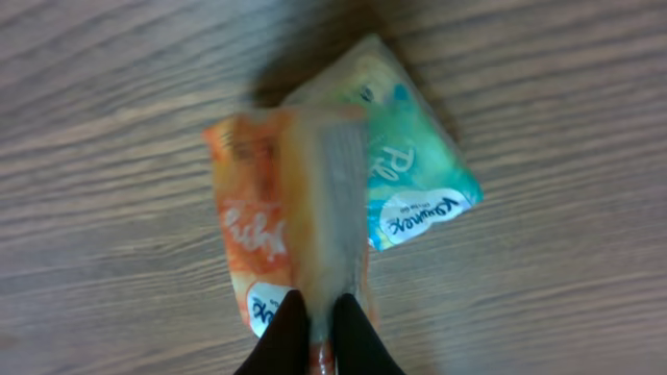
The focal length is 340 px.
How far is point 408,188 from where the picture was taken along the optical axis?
0.121 metres

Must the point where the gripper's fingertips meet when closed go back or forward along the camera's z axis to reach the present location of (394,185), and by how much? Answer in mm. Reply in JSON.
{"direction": "forward", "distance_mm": 26}

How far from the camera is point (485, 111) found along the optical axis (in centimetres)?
13.7

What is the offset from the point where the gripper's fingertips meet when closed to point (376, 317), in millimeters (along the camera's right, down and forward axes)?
(29, 48, 119)

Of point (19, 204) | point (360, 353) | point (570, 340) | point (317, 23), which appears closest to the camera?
point (360, 353)

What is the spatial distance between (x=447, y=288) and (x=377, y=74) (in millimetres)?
144

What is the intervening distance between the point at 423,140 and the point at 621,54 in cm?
8.5

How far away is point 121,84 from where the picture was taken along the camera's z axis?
5.26 inches

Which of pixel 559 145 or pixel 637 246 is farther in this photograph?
pixel 637 246

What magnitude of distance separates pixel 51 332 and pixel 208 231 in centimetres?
15.9

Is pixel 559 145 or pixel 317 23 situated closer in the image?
pixel 317 23

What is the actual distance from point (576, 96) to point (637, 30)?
26 millimetres

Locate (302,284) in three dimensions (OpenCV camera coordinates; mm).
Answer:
(-6, 22, 76)

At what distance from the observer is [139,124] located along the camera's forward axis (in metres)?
0.143

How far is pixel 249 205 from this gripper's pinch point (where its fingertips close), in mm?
37

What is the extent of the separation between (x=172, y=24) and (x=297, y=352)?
0.118 metres

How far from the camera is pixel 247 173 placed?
9.6cm

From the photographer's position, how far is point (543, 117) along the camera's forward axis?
138mm

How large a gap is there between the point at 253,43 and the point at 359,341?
0.107 metres

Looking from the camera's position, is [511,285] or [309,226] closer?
[309,226]

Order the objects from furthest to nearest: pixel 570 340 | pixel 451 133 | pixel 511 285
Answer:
pixel 570 340 → pixel 511 285 → pixel 451 133

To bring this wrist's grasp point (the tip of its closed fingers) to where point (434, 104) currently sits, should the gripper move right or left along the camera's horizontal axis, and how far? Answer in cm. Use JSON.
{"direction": "right", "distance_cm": 4.2}

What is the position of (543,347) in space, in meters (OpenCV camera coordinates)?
(0.146, 0.111, 0.230)

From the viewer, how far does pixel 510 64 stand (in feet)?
0.416

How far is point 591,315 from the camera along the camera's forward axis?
0.687 feet

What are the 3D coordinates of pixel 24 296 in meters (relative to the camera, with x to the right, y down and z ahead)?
(-0.191, 0.069, 0.209)

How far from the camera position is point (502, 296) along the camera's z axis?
201 mm
